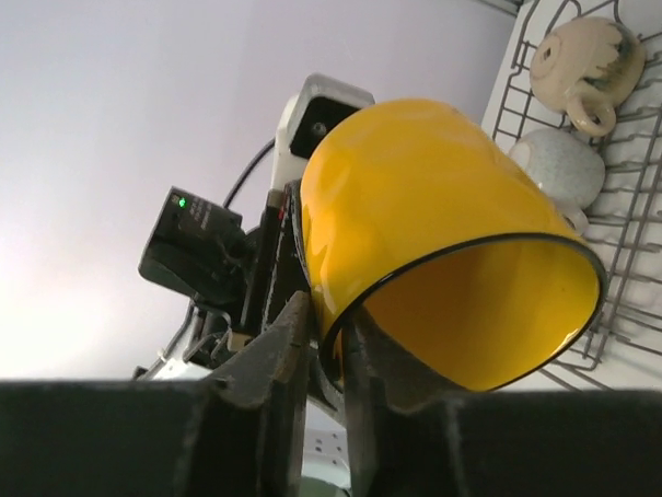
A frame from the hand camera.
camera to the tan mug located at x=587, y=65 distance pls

43.3cm.

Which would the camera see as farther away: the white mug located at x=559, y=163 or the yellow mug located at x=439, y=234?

The white mug.

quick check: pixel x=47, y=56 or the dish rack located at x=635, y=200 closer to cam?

The dish rack located at x=635, y=200.

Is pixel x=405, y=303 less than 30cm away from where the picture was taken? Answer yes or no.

Yes.

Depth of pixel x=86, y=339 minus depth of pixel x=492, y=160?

68.0cm.

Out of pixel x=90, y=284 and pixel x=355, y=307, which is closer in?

Pixel x=355, y=307.

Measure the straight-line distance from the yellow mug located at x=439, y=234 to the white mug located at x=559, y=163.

41.3cm.

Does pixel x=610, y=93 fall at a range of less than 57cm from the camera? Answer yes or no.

Yes.

